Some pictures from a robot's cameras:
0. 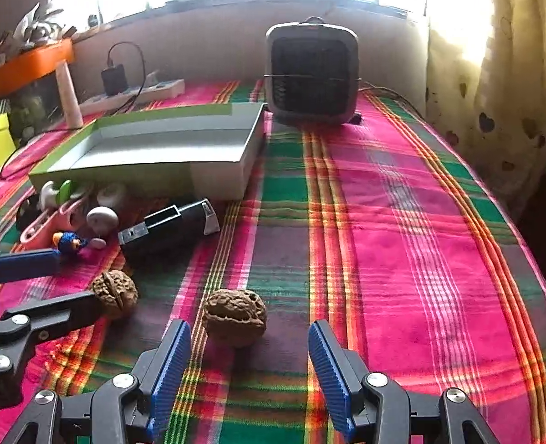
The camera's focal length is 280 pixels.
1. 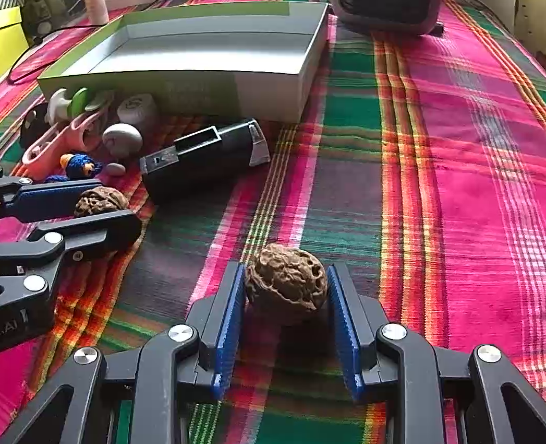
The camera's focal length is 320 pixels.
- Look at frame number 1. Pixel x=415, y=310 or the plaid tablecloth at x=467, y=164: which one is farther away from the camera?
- The plaid tablecloth at x=467, y=164
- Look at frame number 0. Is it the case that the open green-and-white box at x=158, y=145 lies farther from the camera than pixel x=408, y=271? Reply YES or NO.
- YES
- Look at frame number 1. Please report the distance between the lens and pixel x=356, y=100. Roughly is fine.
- Approx. 20 cm
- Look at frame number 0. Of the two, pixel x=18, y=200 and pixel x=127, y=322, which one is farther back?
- Pixel x=18, y=200
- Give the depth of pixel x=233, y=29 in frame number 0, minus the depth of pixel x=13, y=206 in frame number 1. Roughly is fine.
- 43 cm
